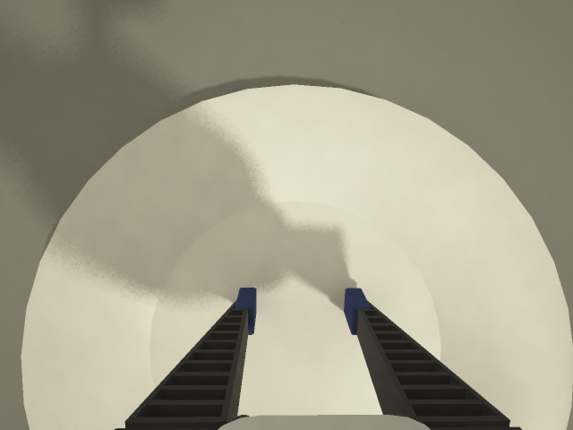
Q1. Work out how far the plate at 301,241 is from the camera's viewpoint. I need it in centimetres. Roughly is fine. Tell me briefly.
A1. The plate at 301,241 has a depth from the camera of 16 centimetres.

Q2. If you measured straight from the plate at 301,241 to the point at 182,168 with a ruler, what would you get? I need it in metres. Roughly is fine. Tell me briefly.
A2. Measured in 3D, the distance from the plate at 301,241 to the point at 182,168 is 0.06 metres.

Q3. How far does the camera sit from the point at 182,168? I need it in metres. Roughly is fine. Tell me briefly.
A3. Along the camera's viewing axis, the point at 182,168 is 0.15 metres out.

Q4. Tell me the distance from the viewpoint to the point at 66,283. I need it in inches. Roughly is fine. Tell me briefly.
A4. The distance from the camera to the point at 66,283 is 6 inches.

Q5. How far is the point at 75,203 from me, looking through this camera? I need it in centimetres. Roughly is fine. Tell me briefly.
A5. The camera is separated from the point at 75,203 by 15 centimetres.

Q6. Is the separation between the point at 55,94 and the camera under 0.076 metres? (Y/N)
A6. N.

